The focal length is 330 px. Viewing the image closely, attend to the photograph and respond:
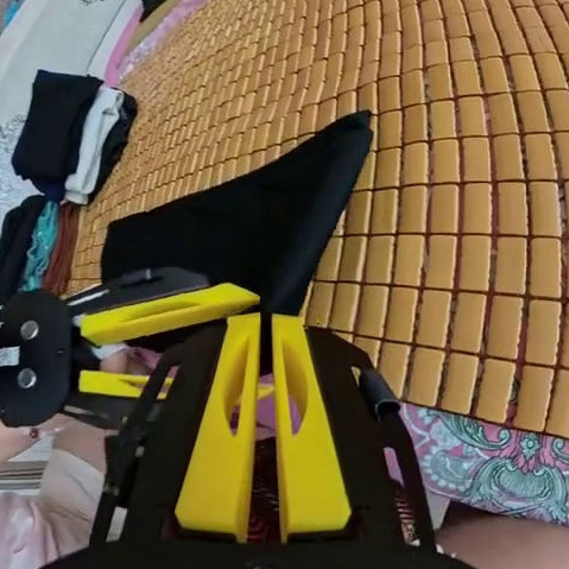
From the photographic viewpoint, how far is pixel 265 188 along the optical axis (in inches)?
14.04

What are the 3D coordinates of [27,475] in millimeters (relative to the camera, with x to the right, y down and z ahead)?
(-1329, 967, 1219)

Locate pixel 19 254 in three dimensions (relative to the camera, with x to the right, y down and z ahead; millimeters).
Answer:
(-701, -95, 716)

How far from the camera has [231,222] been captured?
14.84 inches

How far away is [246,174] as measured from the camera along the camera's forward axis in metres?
0.394

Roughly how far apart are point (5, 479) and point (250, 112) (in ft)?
6.496

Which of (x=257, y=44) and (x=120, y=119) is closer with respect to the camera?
(x=257, y=44)

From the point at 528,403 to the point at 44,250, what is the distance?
3.318ft

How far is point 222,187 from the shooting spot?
405mm

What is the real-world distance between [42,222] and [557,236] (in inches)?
40.56

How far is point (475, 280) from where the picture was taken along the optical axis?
20.8 cm

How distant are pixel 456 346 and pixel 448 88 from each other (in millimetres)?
215

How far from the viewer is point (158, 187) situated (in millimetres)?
552

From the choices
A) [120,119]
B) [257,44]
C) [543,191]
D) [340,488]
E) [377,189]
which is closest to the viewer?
[340,488]

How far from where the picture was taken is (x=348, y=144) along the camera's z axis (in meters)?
0.287

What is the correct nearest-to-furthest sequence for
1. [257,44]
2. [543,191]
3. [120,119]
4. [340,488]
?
[340,488]
[543,191]
[257,44]
[120,119]

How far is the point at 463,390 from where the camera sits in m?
0.197

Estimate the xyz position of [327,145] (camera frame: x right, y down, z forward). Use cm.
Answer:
(4.2, -13.4, 30.7)

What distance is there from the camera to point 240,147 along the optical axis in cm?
41.9

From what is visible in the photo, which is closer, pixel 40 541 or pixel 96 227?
pixel 40 541

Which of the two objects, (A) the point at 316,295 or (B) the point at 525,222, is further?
(A) the point at 316,295

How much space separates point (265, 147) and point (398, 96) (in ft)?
0.560

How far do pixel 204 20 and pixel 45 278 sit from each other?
780 mm
